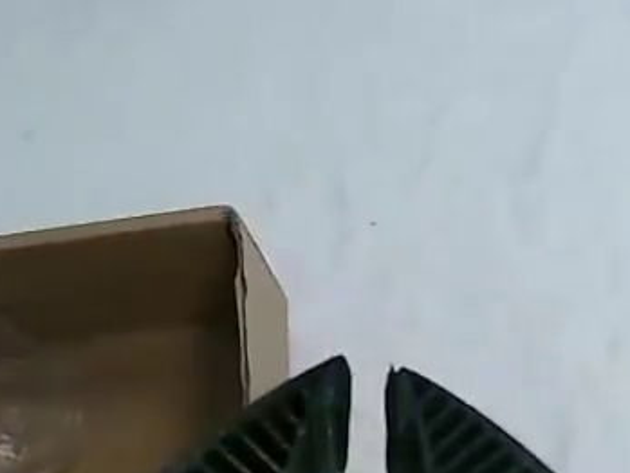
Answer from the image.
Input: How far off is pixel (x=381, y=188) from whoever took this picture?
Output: 25.1 cm.
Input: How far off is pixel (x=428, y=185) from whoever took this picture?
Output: 24.8 cm.
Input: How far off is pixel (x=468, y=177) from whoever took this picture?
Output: 24.6 cm.
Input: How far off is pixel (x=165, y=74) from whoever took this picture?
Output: 29.2 cm.
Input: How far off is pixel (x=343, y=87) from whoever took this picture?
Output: 27.3 cm.
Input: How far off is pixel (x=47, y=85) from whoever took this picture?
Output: 30.1 cm.
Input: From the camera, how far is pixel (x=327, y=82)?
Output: 27.5 cm.
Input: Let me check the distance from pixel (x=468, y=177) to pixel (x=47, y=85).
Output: 15.4 cm.
